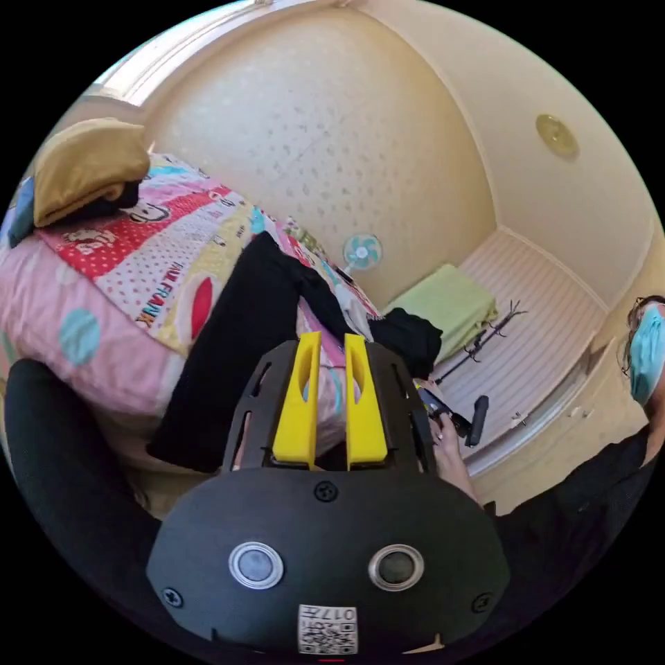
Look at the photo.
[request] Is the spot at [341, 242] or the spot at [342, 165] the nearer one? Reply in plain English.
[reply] The nearer to the camera, of the spot at [341, 242] and the spot at [342, 165], is the spot at [342, 165].
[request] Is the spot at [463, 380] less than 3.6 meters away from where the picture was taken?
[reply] yes
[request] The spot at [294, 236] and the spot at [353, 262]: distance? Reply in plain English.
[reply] The estimated distance from the spot at [353, 262] to the spot at [294, 236] is 0.67 meters.
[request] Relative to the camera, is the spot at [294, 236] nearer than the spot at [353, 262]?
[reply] yes
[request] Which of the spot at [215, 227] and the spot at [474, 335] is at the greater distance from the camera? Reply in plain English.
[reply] Between the spot at [215, 227] and the spot at [474, 335], the more distant from the lens is the spot at [474, 335].
